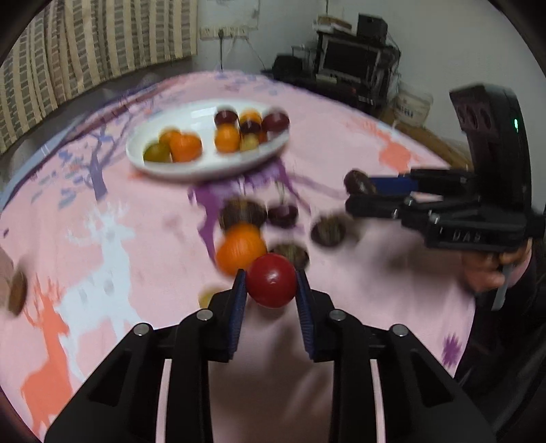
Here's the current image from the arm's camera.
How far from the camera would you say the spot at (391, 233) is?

207 millimeters

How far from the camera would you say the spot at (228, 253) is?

150 millimeters

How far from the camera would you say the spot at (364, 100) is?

862 millimeters

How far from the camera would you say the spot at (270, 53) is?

1120 millimeters

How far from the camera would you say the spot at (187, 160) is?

251 millimeters

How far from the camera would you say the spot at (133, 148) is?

249 millimeters

